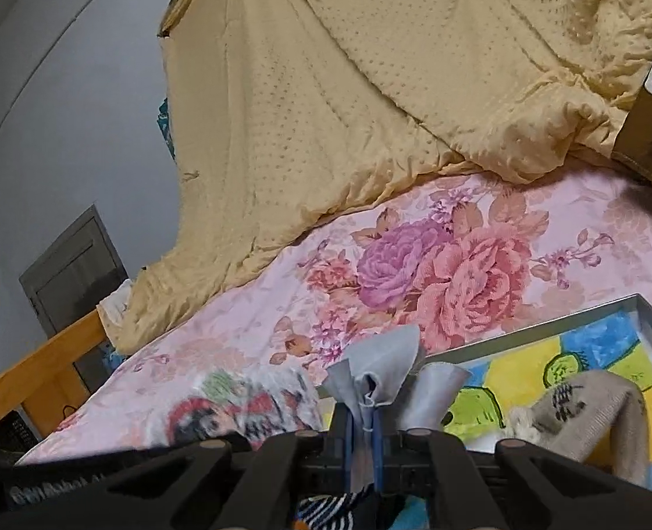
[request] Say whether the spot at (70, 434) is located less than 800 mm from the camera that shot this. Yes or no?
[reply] yes
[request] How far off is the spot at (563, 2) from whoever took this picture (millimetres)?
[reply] 518 mm
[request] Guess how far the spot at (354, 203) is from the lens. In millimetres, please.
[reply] 654 mm
